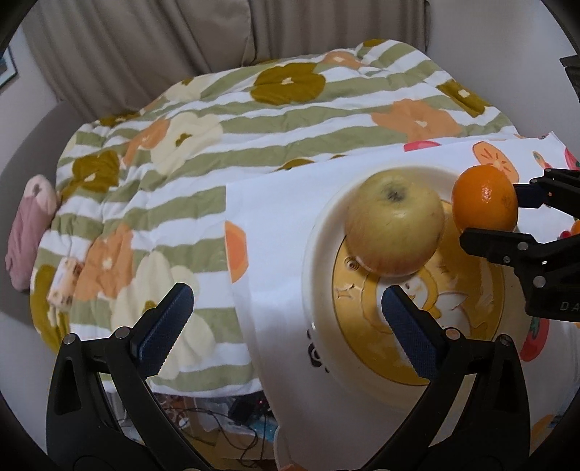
I want to know how far pixel <447, 94> is from the camera.
around 58.4 centimetres
I want to know how far pixel <469, 157> is from the camera.
around 20.7 centimetres
I want to know how far pixel <435, 313> is from the camera.
around 12.8 centimetres
I want to know how far pixel <303, 286> is from the camera.
around 13.2 centimetres
I want to know how far pixel <249, 410> is from the camera.
around 44.9 centimetres
I want to know how far pixel <176, 307> is from the camera.
around 8.7 centimetres
Looking at this photo, what's the depth of pixel <417, 91>?
around 55.4 centimetres
